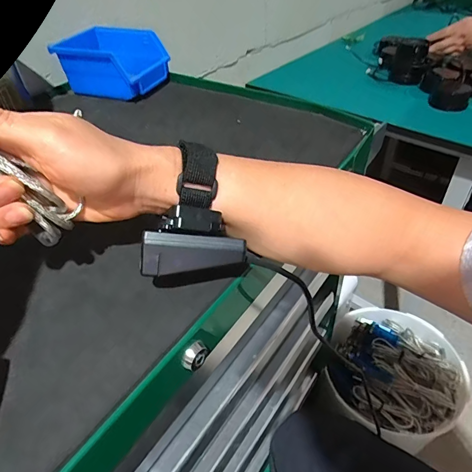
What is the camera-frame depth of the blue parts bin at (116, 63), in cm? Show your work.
Edges: (48, 50), (170, 59)
Physical size across the line of sight: about 19.1 cm
Size in pixels = sqrt((170 - 48)^2 + (59 - 50)^2) = 122 px
Focal length: about 370 px
Distance from the camera = focal length * physical size / size in pixels = 370 * 19.1 / 122 = 57.9 cm
